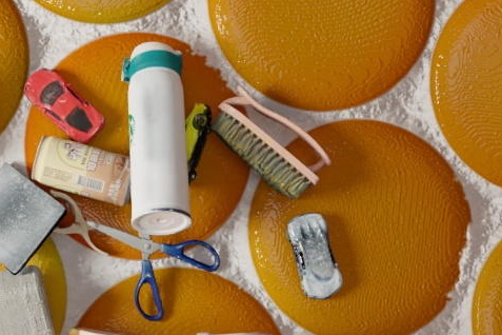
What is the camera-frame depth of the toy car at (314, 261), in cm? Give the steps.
Edges: (302, 214), (326, 298)
Actual size parallel to the image plane ~ 10.4 cm
Apparent size = sqrt((326 - 302)**2 + (298 - 214)**2) = 87 px
Focal length ~ 970 px
Depth = focal length * actual size / apparent size = 970 * 10.4 / 87 = 116.0 cm
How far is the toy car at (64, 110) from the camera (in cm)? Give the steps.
Edges: (29, 75), (95, 135)
Actual size parallel to the image plane ~ 10.5 cm
Apparent size = sqrt((95 - 29)**2 + (135 - 75)**2) = 89 px
Depth = focal length * actual size / apparent size = 970 * 10.5 / 89 = 114.4 cm
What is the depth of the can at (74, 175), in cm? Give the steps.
Edges: (34, 157), (129, 183)
Actual size parallel to the image plane ~ 11.5 cm
Apparent size = sqrt((129 - 34)**2 + (183 - 157)**2) = 98 px
Depth = focal length * actual size / apparent size = 970 * 11.5 / 98 = 113.8 cm
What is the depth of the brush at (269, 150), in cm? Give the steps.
Edges: (226, 99), (315, 184)
Actual size parallel to the image plane ~ 14.5 cm
Apparent size = sqrt((315 - 226)**2 + (184 - 99)**2) = 123 px
Depth = focal length * actual size / apparent size = 970 * 14.5 / 123 = 114.3 cm
